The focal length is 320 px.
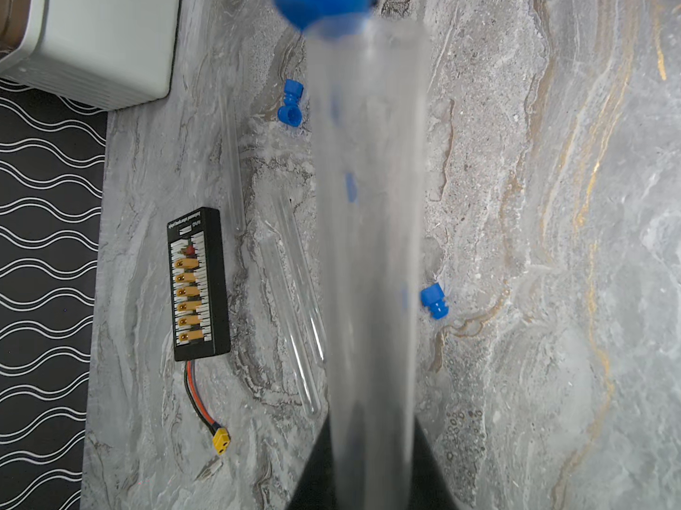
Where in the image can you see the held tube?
(373, 270)

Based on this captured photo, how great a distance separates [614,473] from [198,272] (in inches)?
14.18

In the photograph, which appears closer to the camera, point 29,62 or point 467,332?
point 467,332

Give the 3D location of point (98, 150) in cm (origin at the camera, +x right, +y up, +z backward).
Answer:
(-39.3, 16.2, -57.2)

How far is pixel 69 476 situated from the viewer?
546 millimetres

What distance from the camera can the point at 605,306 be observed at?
16.1 cm

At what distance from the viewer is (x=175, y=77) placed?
1.424ft

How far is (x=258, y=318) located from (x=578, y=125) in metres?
0.294

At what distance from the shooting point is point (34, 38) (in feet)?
1.080

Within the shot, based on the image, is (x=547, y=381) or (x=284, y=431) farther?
(x=284, y=431)

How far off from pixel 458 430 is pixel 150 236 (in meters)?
0.424

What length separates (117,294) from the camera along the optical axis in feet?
1.621

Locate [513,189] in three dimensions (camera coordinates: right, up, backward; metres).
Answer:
(0.111, 0.040, -0.190)

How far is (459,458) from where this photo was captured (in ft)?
0.673

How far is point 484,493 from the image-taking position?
0.642ft

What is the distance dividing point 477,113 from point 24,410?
678mm

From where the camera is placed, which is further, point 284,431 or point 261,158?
point 261,158

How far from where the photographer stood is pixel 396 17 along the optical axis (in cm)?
24.4
